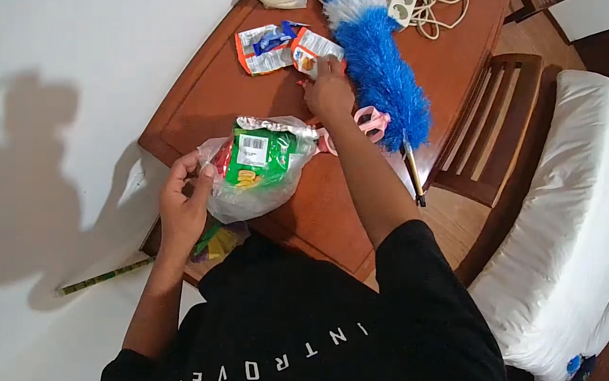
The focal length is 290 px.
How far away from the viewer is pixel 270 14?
1.746 ft

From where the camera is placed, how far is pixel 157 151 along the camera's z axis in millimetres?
536

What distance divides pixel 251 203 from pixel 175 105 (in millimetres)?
284

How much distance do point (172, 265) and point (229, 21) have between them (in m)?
0.502

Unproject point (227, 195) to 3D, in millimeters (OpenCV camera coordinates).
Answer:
(-111, 8, 407)

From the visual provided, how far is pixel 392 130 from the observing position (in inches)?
22.28

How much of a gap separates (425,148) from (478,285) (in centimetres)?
114.9

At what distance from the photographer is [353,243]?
0.624 meters

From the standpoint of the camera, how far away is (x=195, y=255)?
50.08 inches

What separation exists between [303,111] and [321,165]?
118 mm

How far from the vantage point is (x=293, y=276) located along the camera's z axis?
583 millimetres

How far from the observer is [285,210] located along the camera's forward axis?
602 millimetres

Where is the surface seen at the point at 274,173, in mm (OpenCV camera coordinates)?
(-46, -27, 440)

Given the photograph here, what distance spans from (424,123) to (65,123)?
650 mm

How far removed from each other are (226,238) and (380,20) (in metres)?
1.131

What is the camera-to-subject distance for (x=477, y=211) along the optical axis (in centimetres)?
146.6

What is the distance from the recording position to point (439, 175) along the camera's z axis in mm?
623

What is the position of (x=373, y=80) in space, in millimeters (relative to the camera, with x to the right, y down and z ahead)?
(145, -215, 537)
